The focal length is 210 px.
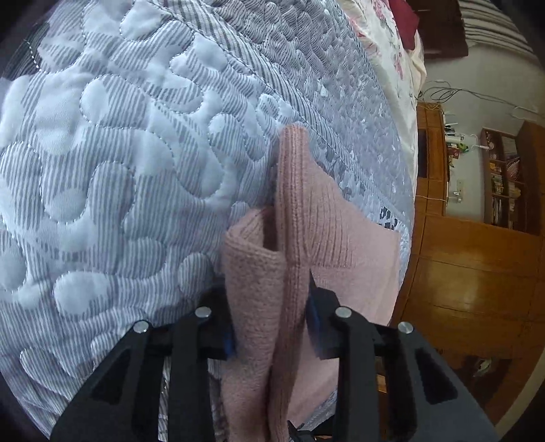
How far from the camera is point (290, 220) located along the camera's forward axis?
0.310ft

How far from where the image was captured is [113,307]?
5.2cm

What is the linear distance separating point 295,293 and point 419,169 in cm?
205.5

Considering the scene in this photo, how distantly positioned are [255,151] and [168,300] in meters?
0.081

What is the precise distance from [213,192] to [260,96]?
0.193ft

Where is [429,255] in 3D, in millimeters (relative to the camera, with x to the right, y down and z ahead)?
(1303, 269, 1390)

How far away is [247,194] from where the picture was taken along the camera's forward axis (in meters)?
0.104

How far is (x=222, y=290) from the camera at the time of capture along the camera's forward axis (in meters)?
0.094

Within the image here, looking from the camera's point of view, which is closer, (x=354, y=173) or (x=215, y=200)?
(x=215, y=200)

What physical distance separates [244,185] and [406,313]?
1.920 meters

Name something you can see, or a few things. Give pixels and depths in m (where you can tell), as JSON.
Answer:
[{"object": "wooden cabinet", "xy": [477, 272]}, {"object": "pink knit garment", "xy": [341, 245], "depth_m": 0.151}, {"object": "grey quilted bedspread", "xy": [119, 153], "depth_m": 0.049}]

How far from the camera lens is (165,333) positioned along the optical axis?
6.3 centimetres

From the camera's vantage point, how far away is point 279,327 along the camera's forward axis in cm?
8.3

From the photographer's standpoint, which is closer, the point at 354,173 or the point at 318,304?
the point at 318,304

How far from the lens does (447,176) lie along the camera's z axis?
137.3 centimetres

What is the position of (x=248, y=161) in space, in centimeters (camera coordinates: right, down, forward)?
(-1.2, -3.1, 10.0)

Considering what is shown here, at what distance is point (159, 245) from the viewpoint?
6.7 cm

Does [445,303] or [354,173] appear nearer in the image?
[354,173]
